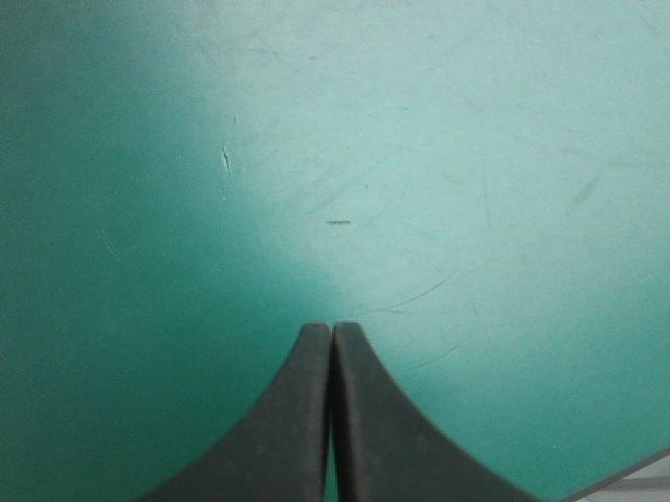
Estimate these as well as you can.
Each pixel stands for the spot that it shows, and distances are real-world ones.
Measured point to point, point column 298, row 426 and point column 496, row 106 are 16.6 cm apart.
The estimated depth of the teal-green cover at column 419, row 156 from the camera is 20.1 cm.
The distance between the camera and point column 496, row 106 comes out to 20.5 cm.
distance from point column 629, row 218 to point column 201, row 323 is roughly 16.8 cm
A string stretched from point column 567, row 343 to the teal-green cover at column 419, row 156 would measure 9.0 cm.
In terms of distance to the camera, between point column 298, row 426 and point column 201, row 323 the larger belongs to point column 201, row 323.
